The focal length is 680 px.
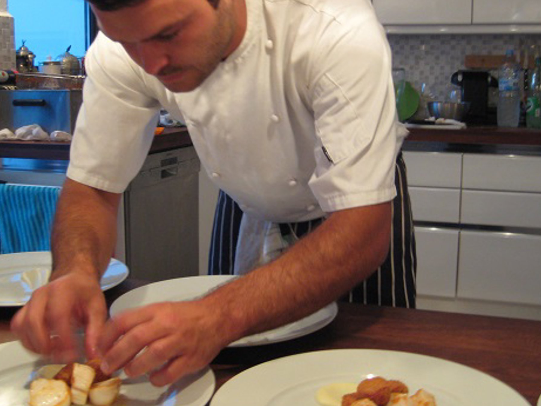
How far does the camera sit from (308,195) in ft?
4.00

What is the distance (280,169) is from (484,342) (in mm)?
452

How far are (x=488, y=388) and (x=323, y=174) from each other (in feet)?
1.12

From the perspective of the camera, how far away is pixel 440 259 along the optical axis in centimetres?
284

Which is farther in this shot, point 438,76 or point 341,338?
point 438,76

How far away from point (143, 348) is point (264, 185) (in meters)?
0.54

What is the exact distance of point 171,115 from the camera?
128 centimetres

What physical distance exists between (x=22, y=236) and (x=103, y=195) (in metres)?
0.96

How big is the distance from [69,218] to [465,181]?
1997 millimetres

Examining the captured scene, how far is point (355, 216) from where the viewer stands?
2.83 ft

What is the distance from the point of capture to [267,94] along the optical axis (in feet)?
3.44

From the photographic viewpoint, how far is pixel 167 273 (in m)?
2.61

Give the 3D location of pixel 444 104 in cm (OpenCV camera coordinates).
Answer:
(77, -43, 302)

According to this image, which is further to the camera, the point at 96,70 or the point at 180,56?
the point at 96,70

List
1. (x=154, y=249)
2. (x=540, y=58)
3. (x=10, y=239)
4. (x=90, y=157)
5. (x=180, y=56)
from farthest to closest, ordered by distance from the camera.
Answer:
(x=540, y=58)
(x=154, y=249)
(x=10, y=239)
(x=90, y=157)
(x=180, y=56)

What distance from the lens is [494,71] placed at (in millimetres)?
3202

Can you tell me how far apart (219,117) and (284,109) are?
0.11 meters

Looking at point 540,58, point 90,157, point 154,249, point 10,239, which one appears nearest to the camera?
point 90,157

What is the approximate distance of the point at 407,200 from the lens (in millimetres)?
1427

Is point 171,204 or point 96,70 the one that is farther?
point 171,204

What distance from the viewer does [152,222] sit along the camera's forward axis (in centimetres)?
241

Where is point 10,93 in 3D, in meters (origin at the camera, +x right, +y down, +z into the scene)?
(-0.87, -0.37, 2.31)

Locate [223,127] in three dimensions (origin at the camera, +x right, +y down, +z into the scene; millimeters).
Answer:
(-77, -123, 1120)
